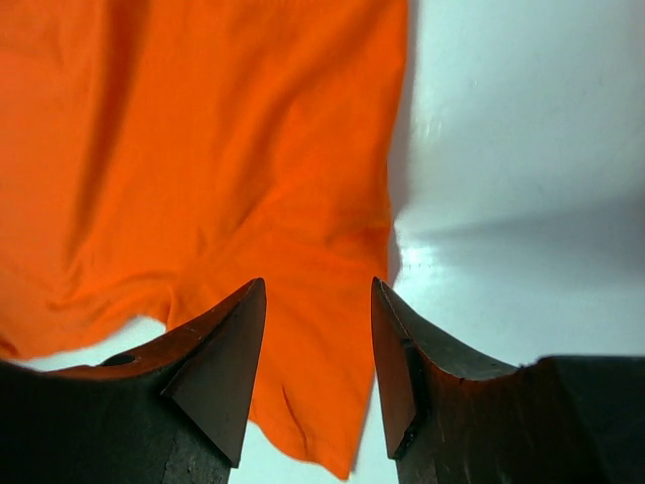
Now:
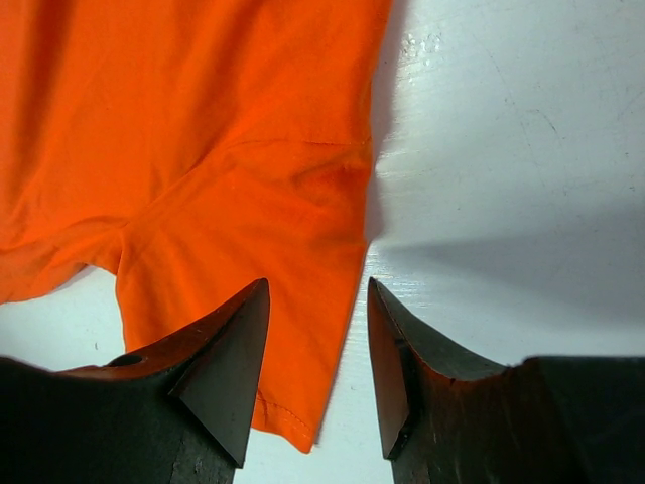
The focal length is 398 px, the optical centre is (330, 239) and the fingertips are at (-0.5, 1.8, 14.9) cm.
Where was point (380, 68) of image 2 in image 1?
[393, 146]
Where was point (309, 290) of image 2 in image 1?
[341, 332]
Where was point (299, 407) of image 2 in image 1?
[335, 438]
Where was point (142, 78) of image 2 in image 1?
[189, 156]
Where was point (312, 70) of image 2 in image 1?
[338, 151]
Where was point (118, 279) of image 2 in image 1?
[168, 328]
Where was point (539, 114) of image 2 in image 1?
[530, 179]
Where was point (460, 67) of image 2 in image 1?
[459, 143]
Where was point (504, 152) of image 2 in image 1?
[503, 212]
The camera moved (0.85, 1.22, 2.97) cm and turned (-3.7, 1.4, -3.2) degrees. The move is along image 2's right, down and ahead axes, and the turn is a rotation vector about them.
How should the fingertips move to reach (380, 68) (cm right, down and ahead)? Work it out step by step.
Match in image 1: (393, 146)
Lens distortion: small
Corrected for the turn = (393, 146) rotated by (3.7, -1.4, 3.2) degrees = (390, 122)
Disparity in y = 122 - 68 = 54 px
Pixels from centre = 122 - 239 = -117 px
Depth = (focal length * move down - pixels from centre * move ahead) / disparity = (398 * 1.22 - (-117) * 2.97) / 54 = (485.56 - (-347.49)) / 54 = 833.05 / 54 = 15.4 cm
Right of the camera = (x - centre x) * depth / focal length = (380 - 330) * 15.4 / 398 = 1.9 cm
Down from the camera = (y - centre y) * depth / focal length = (68 - 239) * 15.4 / 398 = -6.6 cm
Offset = (right, down, depth) - fingertips = (1.9, -6.6, 15.4) - (-0.5, 1.8, 14.9) = (2.4, -8.4, 0.5) cm
If I closed now, would that point be between the fingertips? no
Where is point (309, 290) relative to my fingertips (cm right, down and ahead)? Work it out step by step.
Match in image 1: (341, 332)
Lens distortion: small
Corrected for the turn = (341, 332) rotated by (3.7, -1.4, 3.2) degrees = (327, 305)
Disparity in x = 327 - 309 = 18 px
Pixels from centre = 327 - 330 = -3 px
Depth = (focal length * move right - pixels from centre * move ahead) / disparity = (398 * 0.85 - (-3) * 2.97) / 18 = (338.3 - (-8.91)) / 18 = 347.21 / 18 = 19.3 cm
Right of the camera = (x - centre x) * depth / focal length = (309 - 330) * 19.3 / 398 = -1.0 cm
Down from the camera = (y - centre y) * depth / focal length = (290 - 239) * 19.3 / 398 = 2.5 cm
Offset = (right, down, depth) - fingertips = (-1.0, 2.5, 19.3) - (-0.5, 1.8, 14.9) = (-0.5, 0.7, 4.4) cm
If I closed now, would that point be between the fingertips? no
